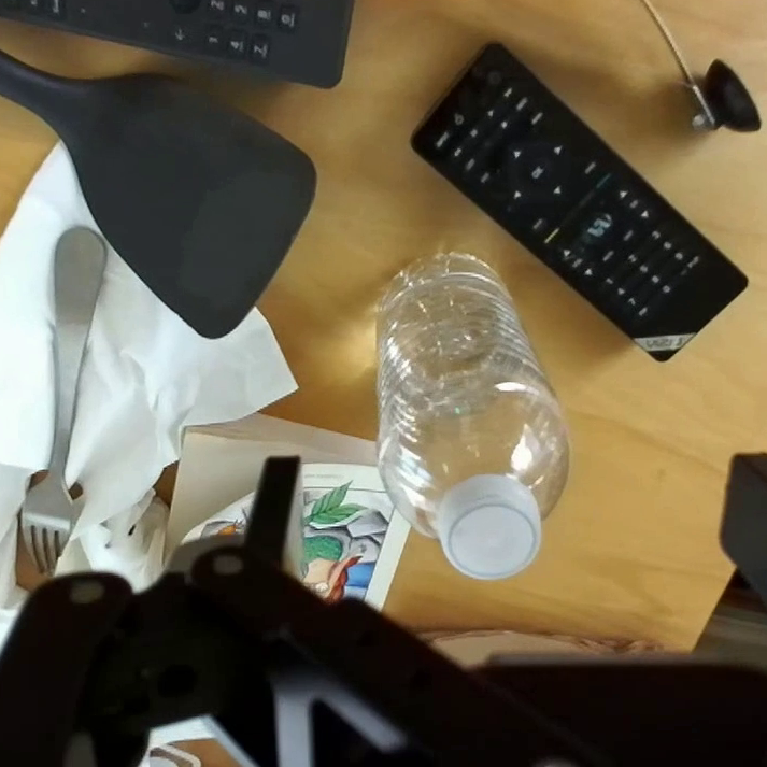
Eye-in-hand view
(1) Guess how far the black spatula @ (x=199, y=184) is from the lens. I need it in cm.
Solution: 33.9 cm
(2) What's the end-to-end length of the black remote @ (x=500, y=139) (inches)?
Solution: 6.2 in
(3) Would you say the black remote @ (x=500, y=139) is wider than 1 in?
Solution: yes
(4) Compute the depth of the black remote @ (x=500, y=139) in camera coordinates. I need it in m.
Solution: 0.331 m
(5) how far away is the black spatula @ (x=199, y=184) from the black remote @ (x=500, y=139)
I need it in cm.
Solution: 12.9 cm
